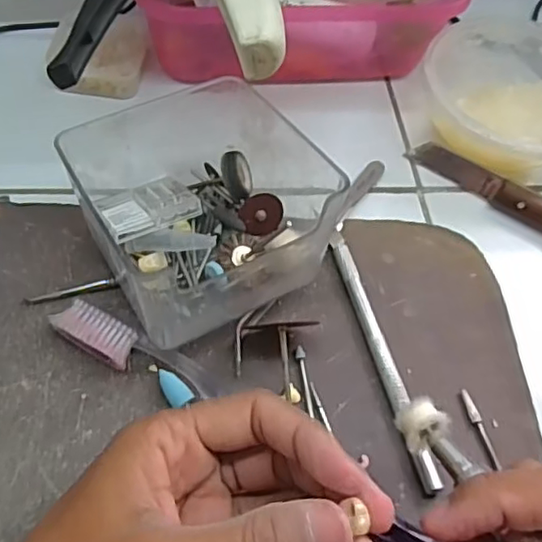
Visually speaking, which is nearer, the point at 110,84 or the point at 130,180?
the point at 130,180

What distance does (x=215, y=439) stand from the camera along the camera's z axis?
21.4 cm

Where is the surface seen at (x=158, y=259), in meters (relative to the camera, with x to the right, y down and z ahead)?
(-0.053, -0.006, 0.279)

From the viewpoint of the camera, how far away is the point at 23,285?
282 mm

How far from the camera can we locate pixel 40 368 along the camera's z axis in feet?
0.866

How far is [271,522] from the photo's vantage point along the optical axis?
186 mm

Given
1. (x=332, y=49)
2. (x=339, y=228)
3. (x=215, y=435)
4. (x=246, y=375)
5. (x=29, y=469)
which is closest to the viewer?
(x=215, y=435)

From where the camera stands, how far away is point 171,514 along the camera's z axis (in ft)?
0.651

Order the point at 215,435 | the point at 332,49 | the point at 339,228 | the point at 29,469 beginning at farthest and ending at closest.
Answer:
the point at 332,49 → the point at 339,228 → the point at 29,469 → the point at 215,435

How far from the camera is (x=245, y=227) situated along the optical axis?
28.1cm

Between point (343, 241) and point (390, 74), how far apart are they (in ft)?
0.462

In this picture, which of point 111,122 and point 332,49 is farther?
point 332,49

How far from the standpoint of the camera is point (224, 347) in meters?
0.280

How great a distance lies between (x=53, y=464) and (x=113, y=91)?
0.695ft

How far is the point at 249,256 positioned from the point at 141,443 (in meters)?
0.102

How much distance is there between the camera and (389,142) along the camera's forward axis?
36.1 cm

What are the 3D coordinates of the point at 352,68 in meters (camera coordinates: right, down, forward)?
(0.050, -0.127, 0.375)

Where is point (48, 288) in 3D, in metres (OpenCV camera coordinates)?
(-0.106, 0.008, 0.281)

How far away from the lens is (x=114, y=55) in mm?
352

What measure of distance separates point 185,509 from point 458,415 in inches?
5.13

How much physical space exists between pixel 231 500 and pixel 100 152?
0.158 m

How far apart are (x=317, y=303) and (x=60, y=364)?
0.123m

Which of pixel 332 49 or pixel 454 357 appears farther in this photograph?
pixel 332 49
